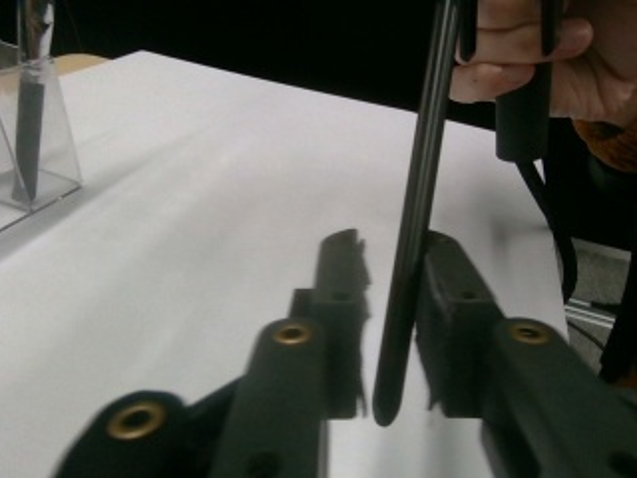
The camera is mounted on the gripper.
Compare the point at (616, 287) with the point at (136, 200): which one is closer to the camera?
The point at (136, 200)
More than 50 centimetres between the camera and the point at (198, 377)? Reply YES or NO.
NO
I'd like the distance from the camera to the point at (335, 22).
About 83.7 centimetres
How far from the point at (136, 200) is the point at (407, 455)?
About 23.3 centimetres
Tell me how far into the scene the point at (305, 198) sits, measured from the camera.
About 32.4 centimetres
camera to the point at (407, 455) distance pls
About 17.5 centimetres
